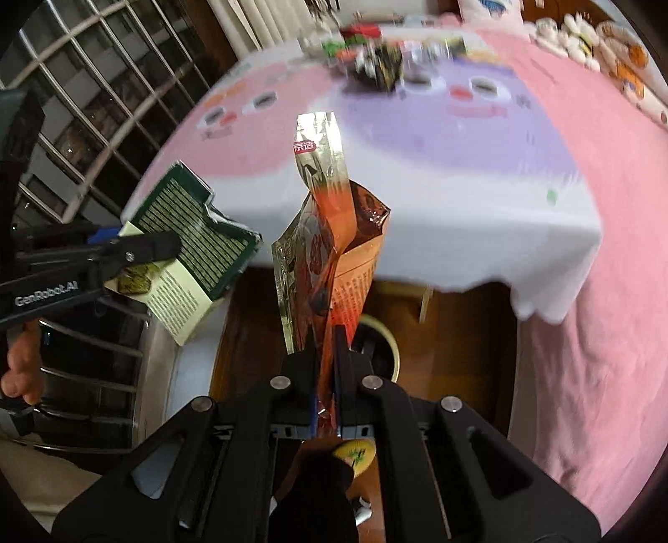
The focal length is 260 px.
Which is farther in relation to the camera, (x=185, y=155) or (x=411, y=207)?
(x=185, y=155)

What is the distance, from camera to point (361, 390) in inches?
2.88

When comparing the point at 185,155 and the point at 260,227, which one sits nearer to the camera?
the point at 260,227

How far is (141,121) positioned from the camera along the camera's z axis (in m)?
0.530

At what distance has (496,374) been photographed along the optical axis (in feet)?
2.038

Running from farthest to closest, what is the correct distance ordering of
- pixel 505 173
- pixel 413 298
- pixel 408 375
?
pixel 413 298
pixel 408 375
pixel 505 173

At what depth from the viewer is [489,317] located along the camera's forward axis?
2.322ft

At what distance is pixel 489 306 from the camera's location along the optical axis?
28.44 inches

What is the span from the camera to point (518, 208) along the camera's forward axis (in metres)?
0.171

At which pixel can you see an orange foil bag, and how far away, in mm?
(334, 251), 114 mm

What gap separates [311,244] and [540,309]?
31.8 cm

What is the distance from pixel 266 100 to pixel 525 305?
1.638ft

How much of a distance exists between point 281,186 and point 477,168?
0.191 m

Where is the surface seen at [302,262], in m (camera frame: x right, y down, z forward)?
(-0.014, 0.000, 0.138)

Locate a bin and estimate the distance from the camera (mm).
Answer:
[386, 338], 550 mm

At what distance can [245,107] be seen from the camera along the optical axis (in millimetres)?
365

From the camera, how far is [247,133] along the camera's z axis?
12.47 inches

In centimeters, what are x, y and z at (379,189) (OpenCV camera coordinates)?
(4.5, -6.3, 21.4)

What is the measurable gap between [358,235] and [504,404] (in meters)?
0.830
